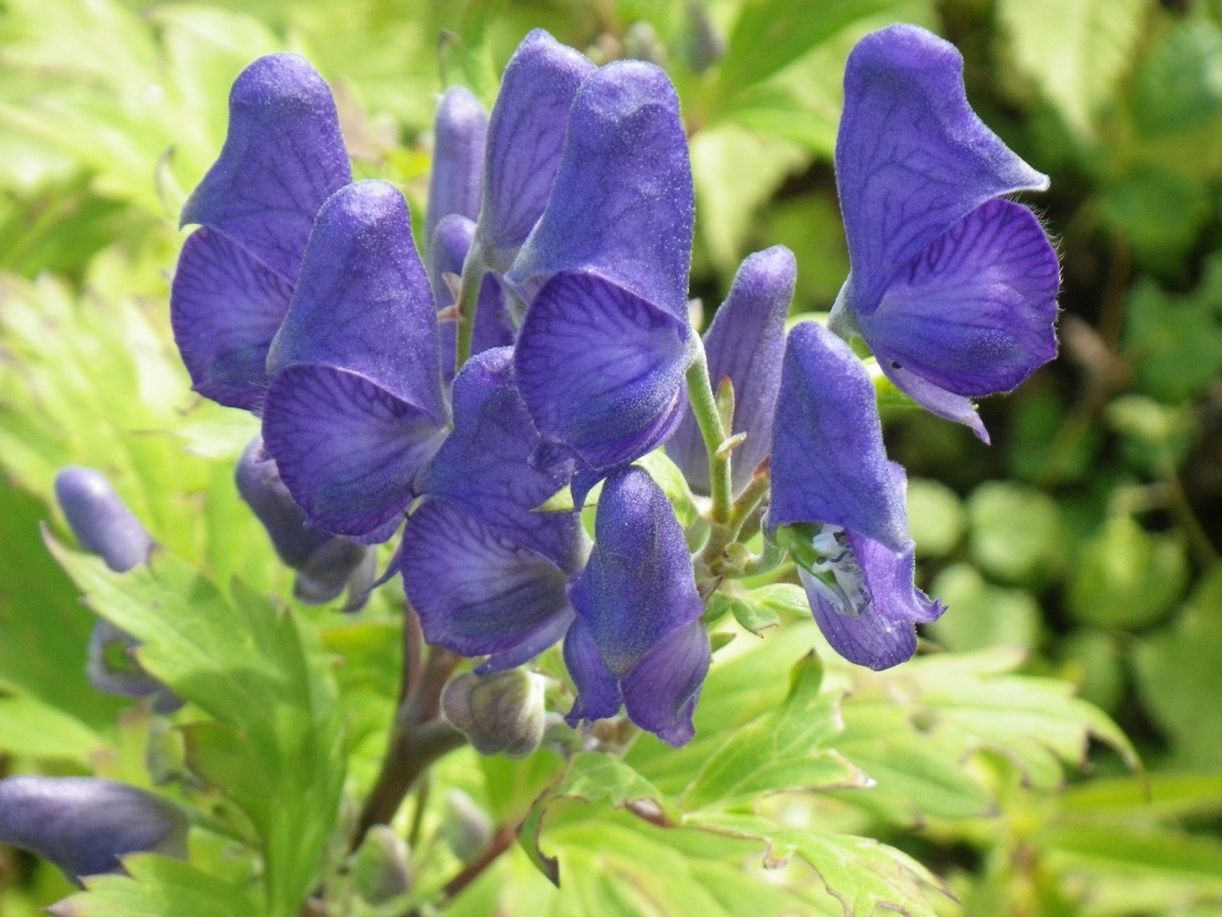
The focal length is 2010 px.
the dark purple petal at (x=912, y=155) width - 19 mm.
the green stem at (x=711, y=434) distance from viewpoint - 185 mm.
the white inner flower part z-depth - 175 mm.
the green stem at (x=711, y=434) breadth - 2 mm.
